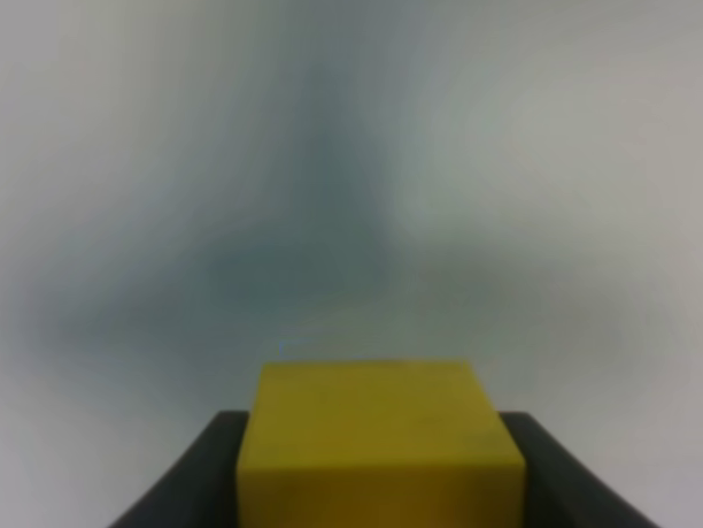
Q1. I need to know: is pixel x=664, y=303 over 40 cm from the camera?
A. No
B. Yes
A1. A

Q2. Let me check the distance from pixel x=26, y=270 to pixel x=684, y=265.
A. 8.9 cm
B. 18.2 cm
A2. B

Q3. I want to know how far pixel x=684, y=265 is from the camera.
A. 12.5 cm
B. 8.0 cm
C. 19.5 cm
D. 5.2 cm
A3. C

